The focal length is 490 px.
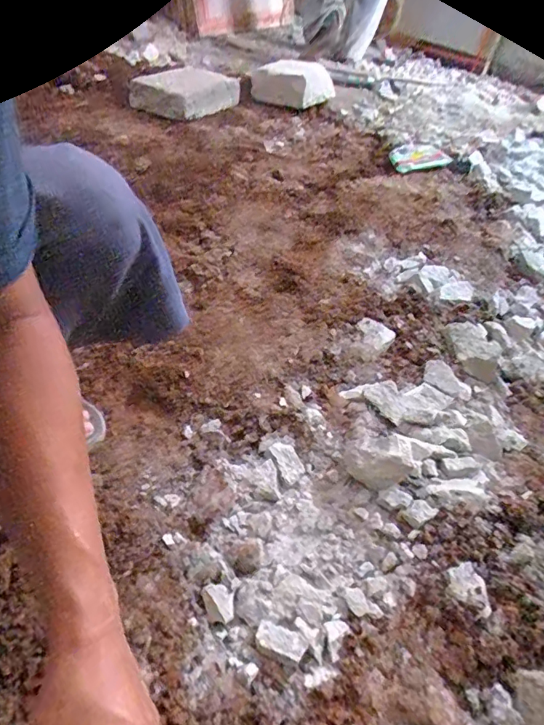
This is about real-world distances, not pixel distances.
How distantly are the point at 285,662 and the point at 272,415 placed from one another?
31.2 cm

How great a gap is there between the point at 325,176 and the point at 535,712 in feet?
3.837

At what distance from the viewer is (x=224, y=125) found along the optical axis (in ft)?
4.658

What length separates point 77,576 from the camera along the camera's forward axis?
29.3 centimetres

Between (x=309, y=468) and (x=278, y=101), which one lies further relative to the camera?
(x=278, y=101)

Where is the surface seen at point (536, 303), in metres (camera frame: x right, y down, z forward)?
(0.559, -0.126, 1.034)

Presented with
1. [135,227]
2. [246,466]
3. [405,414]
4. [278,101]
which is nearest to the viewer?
[135,227]

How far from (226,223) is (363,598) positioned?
78.9 centimetres

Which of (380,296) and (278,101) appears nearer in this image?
(380,296)

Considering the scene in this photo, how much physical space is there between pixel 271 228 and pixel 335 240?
14.8 cm

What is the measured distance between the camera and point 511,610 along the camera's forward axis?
53.1 cm

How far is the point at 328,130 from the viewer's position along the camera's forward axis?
62.93 inches

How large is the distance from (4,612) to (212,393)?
37.1cm

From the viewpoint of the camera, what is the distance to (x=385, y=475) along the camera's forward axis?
1.969ft

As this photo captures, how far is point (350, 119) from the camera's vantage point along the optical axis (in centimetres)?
172.1

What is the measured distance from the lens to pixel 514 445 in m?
0.705

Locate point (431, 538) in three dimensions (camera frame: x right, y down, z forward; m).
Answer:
(0.188, 0.208, 0.576)

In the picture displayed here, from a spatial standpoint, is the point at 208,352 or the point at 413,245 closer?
the point at 208,352

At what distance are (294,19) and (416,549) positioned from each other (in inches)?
101.64

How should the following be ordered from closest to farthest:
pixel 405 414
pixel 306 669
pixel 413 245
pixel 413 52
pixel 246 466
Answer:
pixel 306 669 → pixel 246 466 → pixel 405 414 → pixel 413 245 → pixel 413 52

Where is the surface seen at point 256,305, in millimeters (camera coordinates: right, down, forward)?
(-28, -106, 908)

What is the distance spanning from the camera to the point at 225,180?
116.1cm

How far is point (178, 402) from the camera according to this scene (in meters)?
0.716
